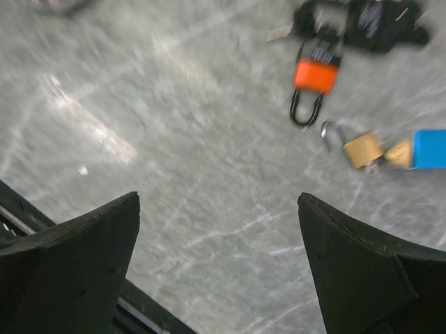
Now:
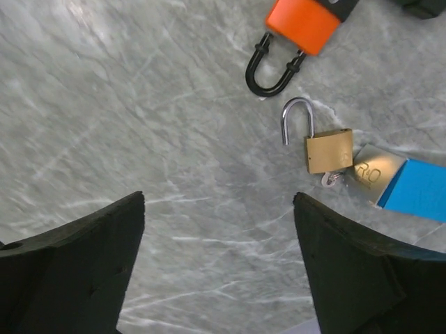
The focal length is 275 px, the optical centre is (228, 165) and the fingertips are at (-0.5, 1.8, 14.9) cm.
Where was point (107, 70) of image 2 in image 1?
[205, 139]
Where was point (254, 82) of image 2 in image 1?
[296, 121]
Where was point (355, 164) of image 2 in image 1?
[385, 153]
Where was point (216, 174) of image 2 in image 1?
[289, 190]
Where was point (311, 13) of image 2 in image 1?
[318, 71]
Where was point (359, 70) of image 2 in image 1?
[359, 94]
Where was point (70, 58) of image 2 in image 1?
[182, 138]
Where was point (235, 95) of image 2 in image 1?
[287, 132]
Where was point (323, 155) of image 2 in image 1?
[359, 154]
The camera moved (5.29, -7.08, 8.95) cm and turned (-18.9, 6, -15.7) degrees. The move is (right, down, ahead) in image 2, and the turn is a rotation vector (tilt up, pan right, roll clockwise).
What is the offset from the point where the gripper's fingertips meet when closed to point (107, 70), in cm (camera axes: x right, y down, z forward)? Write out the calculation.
Same point in image 1: (205, 139)
Lens distortion: small
Without the rotation = (205, 139) rotated by (18.9, -6, 15.7) degrees = (194, 31)
Shift in x = 194 - 107 = 87 px
Pixels from centre = 194 - 228 = -34 px
Depth = (focal length × move right - pixels from centre × move ahead) / shift = (275 × 5.29 - (-34) × 8.95) / 87 = (1454.75 - (-304.3)) / 87 = 1759.05 / 87 = 20.2 cm
Right of the camera = (x - centre x) × depth / focal length = (107 - 228) × 20.2 / 275 = -8.9 cm
Down from the camera = (y - centre y) × depth / focal length = (70 - 165) × 20.2 / 275 = -7.0 cm
From the fingertips = (right, down, depth) - fingertips = (-8.9, -7.0, 20.2) - (-0.5, 1.8, 14.9) = (-8.4, -8.8, 5.3) cm
Between the fingers? no
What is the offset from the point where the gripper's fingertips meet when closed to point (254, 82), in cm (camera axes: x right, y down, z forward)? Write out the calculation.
Same point in image 1: (296, 121)
Lens distortion: small
Without the rotation = (296, 121) rotated by (18.9, -6, 15.7) degrees = (295, 41)
Shift in x = 295 - 254 = 41 px
Pixels from centre = 295 - 228 = 67 px
Depth = (focal length × move right - pixels from centre × move ahead) / shift = (275 × 5.29 - 67 × 8.95) / 41 = (1454.75 - 599.65) / 41 = 855.1 / 41 = 20.9 cm
Right of the camera = (x - centre x) × depth / focal length = (254 - 228) × 20.9 / 275 = 2.0 cm
Down from the camera = (y - centre y) × depth / focal length = (82 - 165) × 20.9 / 275 = -6.3 cm
From the fingertips = (right, down, depth) - fingertips = (2.0, -6.3, 20.9) - (-0.5, 1.8, 14.9) = (2.5, -8.1, 6.0) cm
Between the fingers? no
